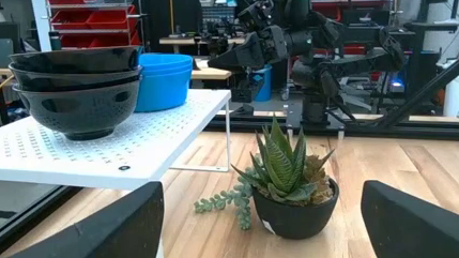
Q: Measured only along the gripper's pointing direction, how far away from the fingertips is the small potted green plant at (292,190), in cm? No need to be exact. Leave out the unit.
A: 24
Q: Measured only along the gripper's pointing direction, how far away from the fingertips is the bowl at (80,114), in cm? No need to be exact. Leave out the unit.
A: 20
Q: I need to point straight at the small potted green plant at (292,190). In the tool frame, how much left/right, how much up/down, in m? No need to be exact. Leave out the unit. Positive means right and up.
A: 0.05, -0.13
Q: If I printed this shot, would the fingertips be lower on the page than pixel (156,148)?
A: yes
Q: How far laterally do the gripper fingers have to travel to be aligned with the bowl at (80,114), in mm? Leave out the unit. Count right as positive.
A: -147
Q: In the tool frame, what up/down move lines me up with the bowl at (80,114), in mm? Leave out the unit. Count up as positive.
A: -27
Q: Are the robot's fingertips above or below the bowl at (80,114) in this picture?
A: below
